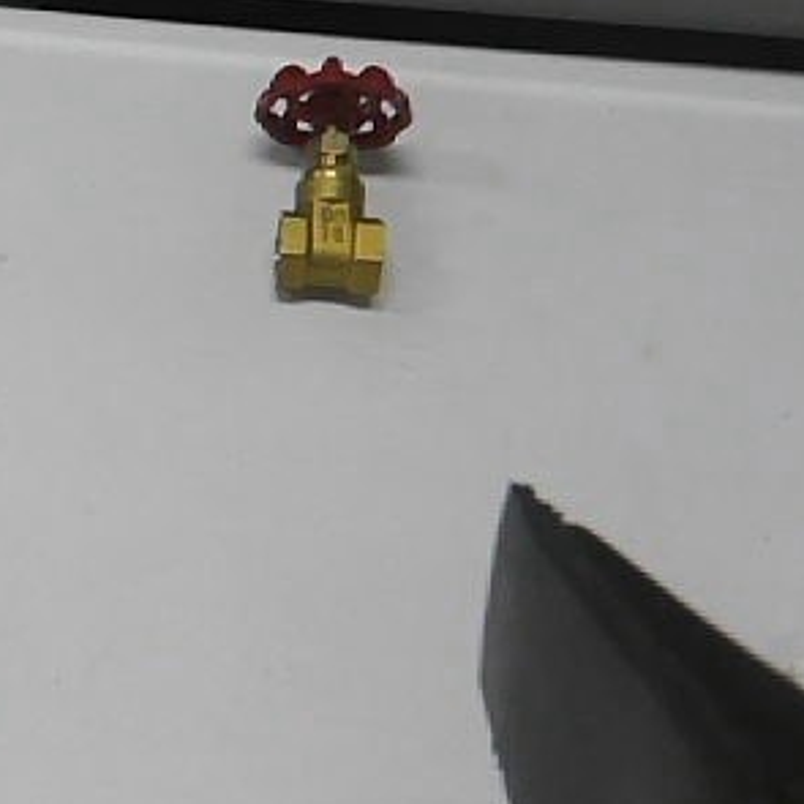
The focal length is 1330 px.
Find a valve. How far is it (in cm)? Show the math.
Position in the image: (331, 110)
Endpoints: (318, 293), (338, 62)
Size in the image = sqrt((338 - 318)^2 + (293 - 62)^2) = 232 px
Real size: about 7.5 cm
Distance = focal length * real size / size in the image = 1330 * 7.5 / 232 = 43.0 cm
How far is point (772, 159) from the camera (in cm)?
48.9
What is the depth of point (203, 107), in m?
0.484
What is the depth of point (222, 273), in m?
0.443
